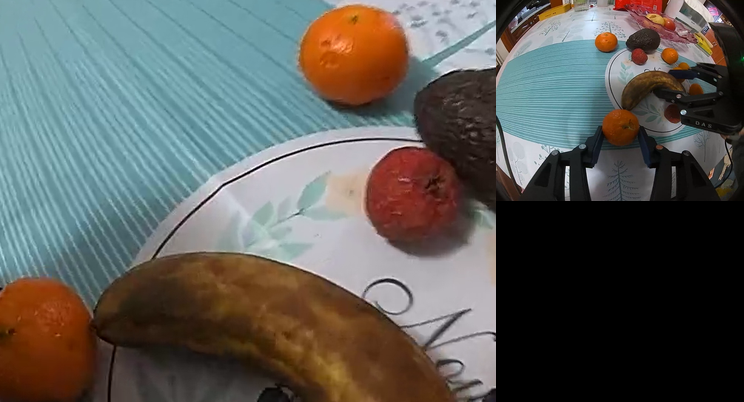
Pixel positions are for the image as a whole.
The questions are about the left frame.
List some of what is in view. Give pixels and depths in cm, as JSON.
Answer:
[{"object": "browned banana", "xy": [324, 384], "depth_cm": 10.2}]

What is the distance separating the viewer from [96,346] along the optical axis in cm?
14.5

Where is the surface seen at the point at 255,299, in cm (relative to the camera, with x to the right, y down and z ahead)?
(0.2, 2.6, 11.7)

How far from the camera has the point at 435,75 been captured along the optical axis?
0.191 metres

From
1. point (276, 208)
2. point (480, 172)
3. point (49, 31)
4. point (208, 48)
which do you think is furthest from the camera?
point (49, 31)

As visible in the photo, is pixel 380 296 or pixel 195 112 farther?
pixel 195 112

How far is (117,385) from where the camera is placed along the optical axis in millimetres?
141

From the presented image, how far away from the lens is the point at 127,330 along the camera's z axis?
0.426ft

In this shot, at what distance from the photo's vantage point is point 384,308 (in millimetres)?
136

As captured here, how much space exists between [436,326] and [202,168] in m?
0.108

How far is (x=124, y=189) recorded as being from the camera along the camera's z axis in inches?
7.34

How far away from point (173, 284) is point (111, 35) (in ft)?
0.633

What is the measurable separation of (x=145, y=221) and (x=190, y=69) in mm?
87

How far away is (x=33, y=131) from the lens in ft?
0.738

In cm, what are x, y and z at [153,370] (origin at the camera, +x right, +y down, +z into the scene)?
(-3.4, 5.4, 14.2)

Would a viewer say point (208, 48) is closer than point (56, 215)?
No

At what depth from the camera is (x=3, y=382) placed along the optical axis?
0.381ft

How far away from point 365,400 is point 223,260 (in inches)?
2.23
